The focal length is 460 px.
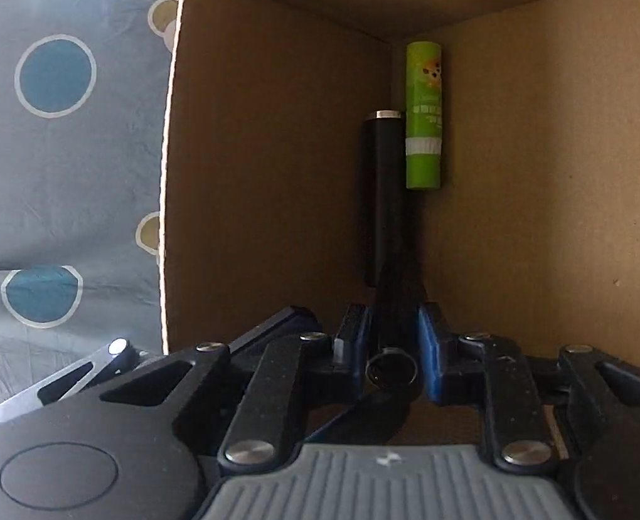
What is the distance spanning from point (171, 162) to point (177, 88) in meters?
0.025

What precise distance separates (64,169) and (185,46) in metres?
1.155

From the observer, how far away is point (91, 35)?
3.551 ft

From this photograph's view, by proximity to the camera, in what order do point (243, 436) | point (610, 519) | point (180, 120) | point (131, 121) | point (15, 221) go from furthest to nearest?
point (131, 121) > point (15, 221) > point (180, 120) > point (243, 436) > point (610, 519)

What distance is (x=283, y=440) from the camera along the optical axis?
65 mm

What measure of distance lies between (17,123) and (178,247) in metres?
1.180

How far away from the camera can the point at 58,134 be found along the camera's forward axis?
3.532 ft

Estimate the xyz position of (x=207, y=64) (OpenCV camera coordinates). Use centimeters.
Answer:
(-4.1, -6.6, 15.2)

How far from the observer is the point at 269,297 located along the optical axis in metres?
0.179

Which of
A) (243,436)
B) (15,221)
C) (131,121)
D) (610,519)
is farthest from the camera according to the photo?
(131,121)

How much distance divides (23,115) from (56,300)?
48.4 cm

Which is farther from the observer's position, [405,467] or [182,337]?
[182,337]

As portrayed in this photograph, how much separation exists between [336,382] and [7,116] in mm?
1268

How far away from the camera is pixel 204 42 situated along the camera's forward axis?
150 millimetres

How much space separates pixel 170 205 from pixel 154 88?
1240 mm

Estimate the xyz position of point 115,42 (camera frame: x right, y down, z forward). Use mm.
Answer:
(-593, -578, 1127)

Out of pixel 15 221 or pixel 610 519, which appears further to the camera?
pixel 15 221

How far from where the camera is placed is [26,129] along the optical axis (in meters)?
1.022

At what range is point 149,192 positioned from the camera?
1257 mm

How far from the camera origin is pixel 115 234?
120.6 centimetres

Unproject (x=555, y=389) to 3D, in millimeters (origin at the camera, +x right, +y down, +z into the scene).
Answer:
(45, 27, 82)

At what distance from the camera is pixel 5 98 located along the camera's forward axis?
0.973 meters

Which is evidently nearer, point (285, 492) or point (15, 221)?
point (285, 492)
